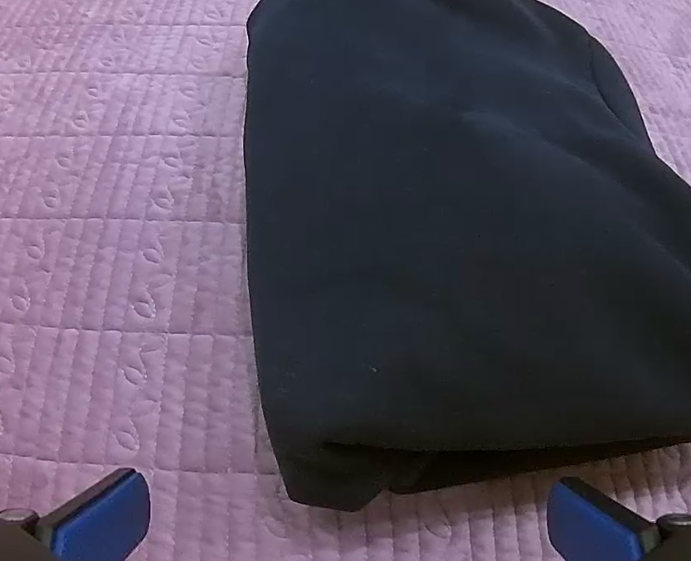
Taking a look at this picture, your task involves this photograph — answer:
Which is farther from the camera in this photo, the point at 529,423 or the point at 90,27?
the point at 90,27

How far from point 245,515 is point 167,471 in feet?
0.114

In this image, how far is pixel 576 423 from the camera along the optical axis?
0.202m

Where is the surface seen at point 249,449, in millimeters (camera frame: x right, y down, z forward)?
(-37, 65, 230)

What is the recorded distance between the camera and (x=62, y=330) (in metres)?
0.248

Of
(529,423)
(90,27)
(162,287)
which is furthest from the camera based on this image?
(90,27)

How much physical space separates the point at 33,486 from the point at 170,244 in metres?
0.126

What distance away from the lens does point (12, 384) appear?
0.755ft

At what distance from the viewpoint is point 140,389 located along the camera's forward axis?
238mm

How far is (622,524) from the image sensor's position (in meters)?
0.096

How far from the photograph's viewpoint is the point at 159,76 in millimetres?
353

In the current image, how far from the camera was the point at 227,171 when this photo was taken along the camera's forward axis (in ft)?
1.024

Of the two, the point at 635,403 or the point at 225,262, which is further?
the point at 225,262

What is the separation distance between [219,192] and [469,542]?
20.0cm

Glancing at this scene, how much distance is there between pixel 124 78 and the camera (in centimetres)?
35.0

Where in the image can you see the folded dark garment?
(461, 232)

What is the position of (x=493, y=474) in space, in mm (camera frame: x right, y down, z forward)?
(58, 76, 231)

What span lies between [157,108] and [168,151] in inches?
1.51
